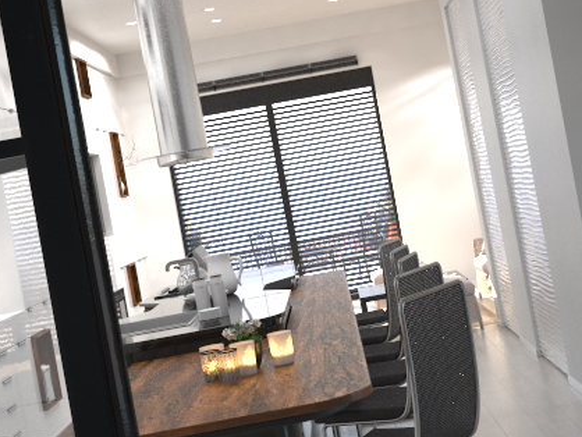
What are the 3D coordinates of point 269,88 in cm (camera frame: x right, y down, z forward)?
(-25, -155, 1467)

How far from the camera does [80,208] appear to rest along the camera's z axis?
2003 mm

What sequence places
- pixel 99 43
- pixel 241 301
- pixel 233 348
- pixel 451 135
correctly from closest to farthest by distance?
1. pixel 233 348
2. pixel 241 301
3. pixel 99 43
4. pixel 451 135

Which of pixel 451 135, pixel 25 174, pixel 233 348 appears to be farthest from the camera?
pixel 451 135

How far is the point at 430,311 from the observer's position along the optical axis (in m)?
4.42

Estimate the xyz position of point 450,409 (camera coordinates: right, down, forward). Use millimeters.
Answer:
(577, 690, 4472)

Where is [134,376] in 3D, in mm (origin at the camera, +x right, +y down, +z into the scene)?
(-662, 669, 5315)

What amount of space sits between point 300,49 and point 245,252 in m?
2.50

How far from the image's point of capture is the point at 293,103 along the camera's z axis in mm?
14904

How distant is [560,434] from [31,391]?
15.0 ft

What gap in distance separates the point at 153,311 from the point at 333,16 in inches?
305

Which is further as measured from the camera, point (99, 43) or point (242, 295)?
point (99, 43)

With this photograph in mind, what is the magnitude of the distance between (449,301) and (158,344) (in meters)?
1.78

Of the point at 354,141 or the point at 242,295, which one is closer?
the point at 242,295

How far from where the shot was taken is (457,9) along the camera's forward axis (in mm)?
9546

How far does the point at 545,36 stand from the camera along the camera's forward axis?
6.20 m

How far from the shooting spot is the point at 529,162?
7534mm

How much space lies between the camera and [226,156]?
15.0m

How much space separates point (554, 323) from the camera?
7.71 metres

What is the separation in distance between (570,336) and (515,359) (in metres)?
1.50

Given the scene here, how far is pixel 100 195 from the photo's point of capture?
12618 mm

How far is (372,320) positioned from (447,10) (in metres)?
2.96
